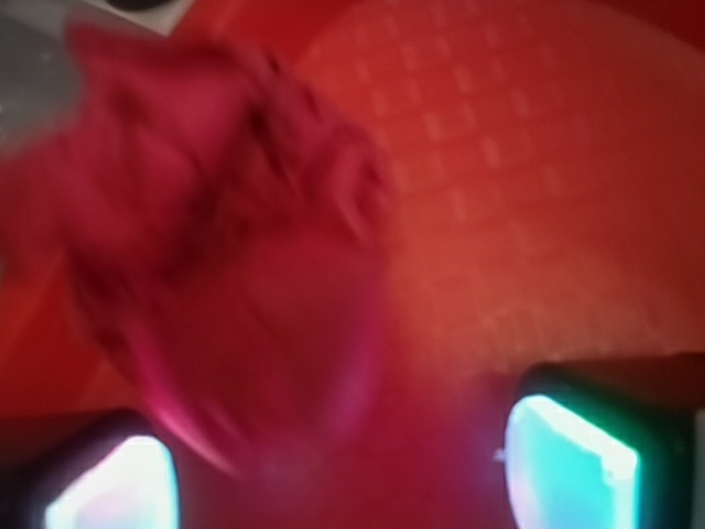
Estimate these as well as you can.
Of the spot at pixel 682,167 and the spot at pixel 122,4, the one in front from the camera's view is the spot at pixel 682,167.
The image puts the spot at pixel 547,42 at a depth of 0.08 m.
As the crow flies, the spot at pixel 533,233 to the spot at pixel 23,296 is 0.09 m.
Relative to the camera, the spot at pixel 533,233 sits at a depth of 0.08 m.
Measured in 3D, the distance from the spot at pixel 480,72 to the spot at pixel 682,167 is 0.04 m.
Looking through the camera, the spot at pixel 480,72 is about 0.08 m away.
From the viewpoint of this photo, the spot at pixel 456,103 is 0.08 m away.
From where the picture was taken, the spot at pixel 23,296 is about 0.07 m away.
